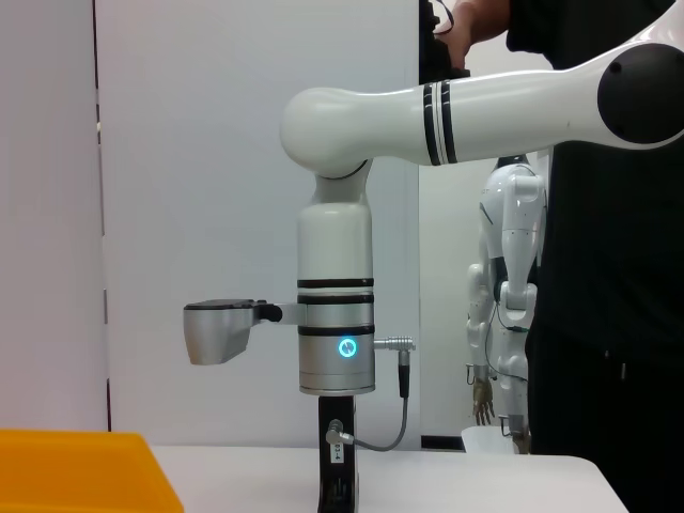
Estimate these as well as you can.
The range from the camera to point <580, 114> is 0.463 m.
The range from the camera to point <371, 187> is 0.800 m.
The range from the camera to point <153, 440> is 0.847 m.
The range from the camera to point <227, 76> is 0.804 m.
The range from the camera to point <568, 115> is 0.466 m.
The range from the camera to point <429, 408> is 2.640 m.
